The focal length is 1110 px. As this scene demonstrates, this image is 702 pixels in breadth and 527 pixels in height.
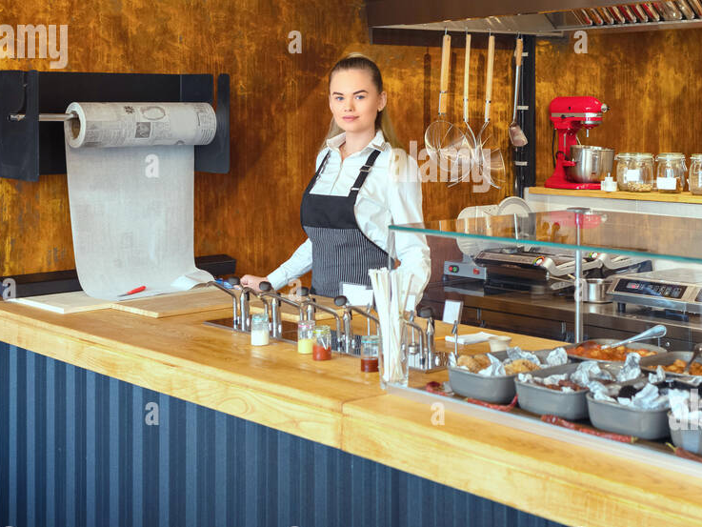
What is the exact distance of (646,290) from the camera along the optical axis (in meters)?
2.25

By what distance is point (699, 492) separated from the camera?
5.39ft

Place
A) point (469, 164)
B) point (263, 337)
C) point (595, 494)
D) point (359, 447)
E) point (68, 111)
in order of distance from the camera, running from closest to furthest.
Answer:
1. point (595, 494)
2. point (359, 447)
3. point (263, 337)
4. point (68, 111)
5. point (469, 164)

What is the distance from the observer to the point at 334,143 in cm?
341

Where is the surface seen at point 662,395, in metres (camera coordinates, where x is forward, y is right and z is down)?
(1.87, 0.53, 0.23)

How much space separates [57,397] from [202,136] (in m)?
0.99

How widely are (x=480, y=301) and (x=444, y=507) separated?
582 mm

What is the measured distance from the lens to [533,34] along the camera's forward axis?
4.92 m

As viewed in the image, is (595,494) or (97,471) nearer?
(595,494)

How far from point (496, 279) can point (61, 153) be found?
168 centimetres

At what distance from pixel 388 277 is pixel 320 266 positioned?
3.48 ft

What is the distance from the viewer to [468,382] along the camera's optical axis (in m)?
2.13

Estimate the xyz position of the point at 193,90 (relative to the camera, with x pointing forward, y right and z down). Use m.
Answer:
(3.86, -0.54, -0.60)

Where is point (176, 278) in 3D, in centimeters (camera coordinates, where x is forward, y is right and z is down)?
(377, -58, 5)

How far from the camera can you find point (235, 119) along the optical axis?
4.10m

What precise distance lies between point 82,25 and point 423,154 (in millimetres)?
1642

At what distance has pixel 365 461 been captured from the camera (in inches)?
89.8

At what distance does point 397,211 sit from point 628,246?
1.27m

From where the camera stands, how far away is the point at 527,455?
6.09 feet

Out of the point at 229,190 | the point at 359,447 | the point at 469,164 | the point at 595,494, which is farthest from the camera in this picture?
the point at 469,164

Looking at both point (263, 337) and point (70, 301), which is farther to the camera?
point (70, 301)

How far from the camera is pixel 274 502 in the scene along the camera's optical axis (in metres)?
2.55

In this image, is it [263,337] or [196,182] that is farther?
[196,182]
